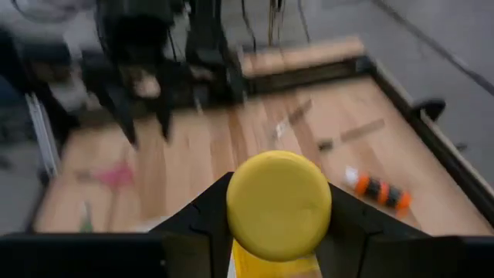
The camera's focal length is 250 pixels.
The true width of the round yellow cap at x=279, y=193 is 31 mm.
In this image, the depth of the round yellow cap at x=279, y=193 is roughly 76 mm.
